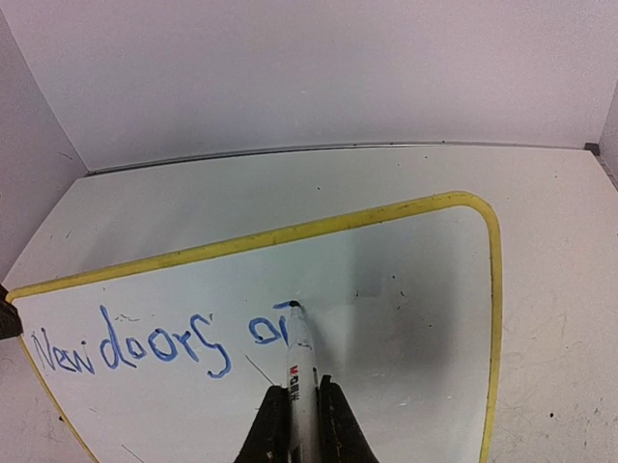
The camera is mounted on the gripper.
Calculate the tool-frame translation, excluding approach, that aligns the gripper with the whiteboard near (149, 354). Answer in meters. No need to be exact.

0.08 m to the left and 0.04 m down

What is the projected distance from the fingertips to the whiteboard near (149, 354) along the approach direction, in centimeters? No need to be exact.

5 cm

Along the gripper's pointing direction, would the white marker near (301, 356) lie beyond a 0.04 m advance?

no

